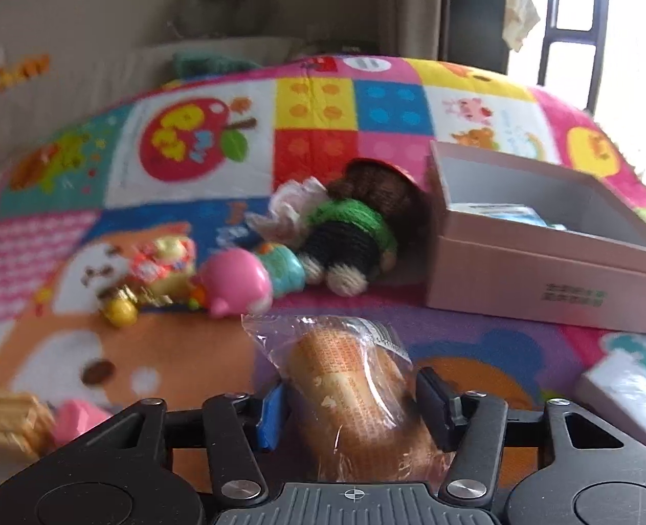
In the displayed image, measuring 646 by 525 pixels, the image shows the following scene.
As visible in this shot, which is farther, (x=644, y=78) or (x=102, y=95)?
(x=644, y=78)

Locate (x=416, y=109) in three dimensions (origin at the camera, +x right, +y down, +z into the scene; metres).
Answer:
(0.120, -0.203, 0.467)

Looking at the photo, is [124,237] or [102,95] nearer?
[124,237]

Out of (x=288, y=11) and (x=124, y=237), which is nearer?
(x=124, y=237)

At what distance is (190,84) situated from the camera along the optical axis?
48.4 centimetres

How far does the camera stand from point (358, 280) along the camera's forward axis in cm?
24.1

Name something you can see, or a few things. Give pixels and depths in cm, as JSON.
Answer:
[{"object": "knitted doll", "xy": [352, 224], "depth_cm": 25.7}, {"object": "plastic-wrapped bread roll", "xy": [352, 383], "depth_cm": 11.8}, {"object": "teal toy", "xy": [283, 265], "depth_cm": 23.4}, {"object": "pink pig", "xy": [240, 281], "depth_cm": 21.7}, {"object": "open pink cardboard box", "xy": [552, 270], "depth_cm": 20.9}]

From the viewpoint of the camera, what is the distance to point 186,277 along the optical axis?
0.242m

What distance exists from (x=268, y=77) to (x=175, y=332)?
392 millimetres

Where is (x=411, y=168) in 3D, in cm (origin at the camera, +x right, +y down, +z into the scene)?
(10.4, -11.2, 43.5)

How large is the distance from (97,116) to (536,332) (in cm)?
58.4

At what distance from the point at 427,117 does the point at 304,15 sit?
36.62 inches

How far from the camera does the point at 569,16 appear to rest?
2067mm

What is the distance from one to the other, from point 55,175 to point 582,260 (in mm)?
558

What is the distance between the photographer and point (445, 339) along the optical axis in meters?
0.217

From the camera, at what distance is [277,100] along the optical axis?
451 millimetres

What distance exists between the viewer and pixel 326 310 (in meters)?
0.238

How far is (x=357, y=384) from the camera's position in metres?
0.118
